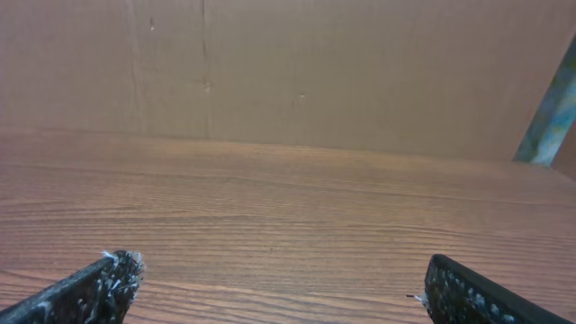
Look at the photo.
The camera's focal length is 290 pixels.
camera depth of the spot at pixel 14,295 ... 274mm
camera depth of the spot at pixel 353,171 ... 540mm
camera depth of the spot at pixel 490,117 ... 589mm
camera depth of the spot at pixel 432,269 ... 91mm
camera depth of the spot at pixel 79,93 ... 602mm
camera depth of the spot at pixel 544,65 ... 542mm
